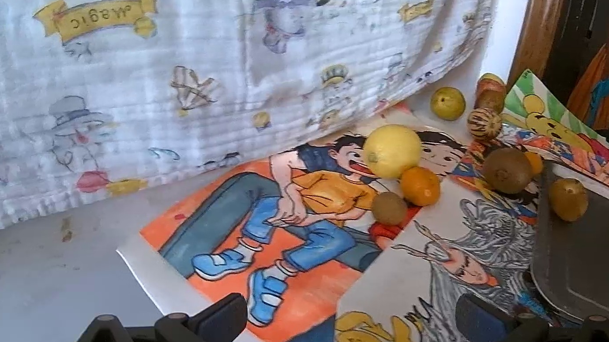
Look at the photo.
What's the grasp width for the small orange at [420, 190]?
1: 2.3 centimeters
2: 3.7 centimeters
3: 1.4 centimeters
2
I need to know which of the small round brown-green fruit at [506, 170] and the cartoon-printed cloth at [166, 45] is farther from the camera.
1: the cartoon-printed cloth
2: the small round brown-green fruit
2
